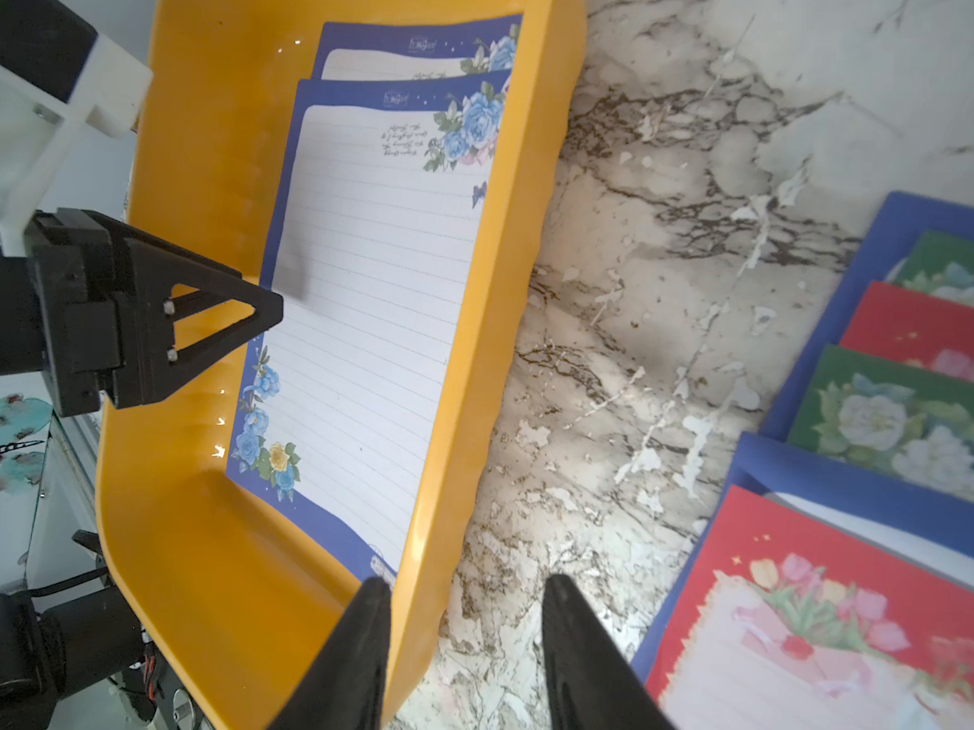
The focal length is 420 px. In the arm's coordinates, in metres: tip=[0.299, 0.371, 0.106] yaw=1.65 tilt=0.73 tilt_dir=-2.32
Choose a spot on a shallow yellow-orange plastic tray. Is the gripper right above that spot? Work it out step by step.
Shallow yellow-orange plastic tray: pixel (236, 592)
Going straight down, the gripper lands at: (577, 504)
Offset right in the picture ≈ -0.195 m
Offset up in the picture ≈ -0.068 m
Picture right, in the arm's axes = (cos(yaw), sin(yaw)) = (cos(1.65), sin(1.65)) = (-0.079, 0.997)
Picture up, in the arm's axes = (-sin(yaw), cos(yaw)) = (-0.997, -0.079)
Move = offset right × picture right + offset up × picture up = -0.195 × (-0.079, 0.997) + (-0.068) × (-0.997, -0.079) = (0.083, -0.189) m
New position = tip + move = (0.299, 0.371) + (0.083, -0.189) = (0.382, 0.182) m
Distance to move = √(0.083² + (-0.189)²) = 0.206 m
Lined up (within 0.02 m)? 0.206 ≥ 0.02, so no
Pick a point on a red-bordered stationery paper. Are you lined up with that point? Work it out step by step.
Red-bordered stationery paper: pixel (821, 641)
Going straight down, the gripper lands at: (577, 504)
Offset right in the picture ≈ 0.078 m
Offset up in the picture ≈ -0.028 m
Picture right, in the arm's axes = (cos(yaw), sin(yaw)) = (cos(1.65), sin(1.65)) = (-0.079, 0.997)
Picture up, in the arm's axes = (-sin(yaw), cos(yaw)) = (-0.997, -0.079)
Move = offset right × picture right + offset up × picture up = 0.078 × (-0.079, 0.997) + (-0.028) × (-0.997, -0.079) = (0.022, 0.080) m
New position = tip + move = (0.299, 0.371) + (0.022, 0.080) = (0.321, 0.451) m
Distance to move = √(0.022² + 0.080²) = 0.083 m
Lined up (within 0.02 m)? 0.083 ≥ 0.02, so no
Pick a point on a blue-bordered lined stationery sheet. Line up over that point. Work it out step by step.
Blue-bordered lined stationery sheet: pixel (391, 146)
Going straight down, the gripper lands at: (577, 504)
Offset right in the picture ≈ -0.093 m
Offset up in the picture ≈ 0.166 m
Picture right, in the arm's axes = (cos(yaw), sin(yaw)) = (cos(1.65), sin(1.65)) = (-0.079, 0.997)
Picture up, in the arm's axes = (-sin(yaw), cos(yaw)) = (-0.997, -0.079)
Move = offset right × picture right + offset up × picture up = -0.093 × (-0.079, 0.997) + 0.166 × (-0.997, -0.079) = (-0.158, -0.106) m
New position = tip + move = (0.299, 0.371) + (-0.158, -0.106) = (0.141, 0.265) m
Distance to move = √((-0.158)² + (-0.106)²) = 0.190 m
Already lined up (within 0.02 m)? 0.190 ≥ 0.02, so no
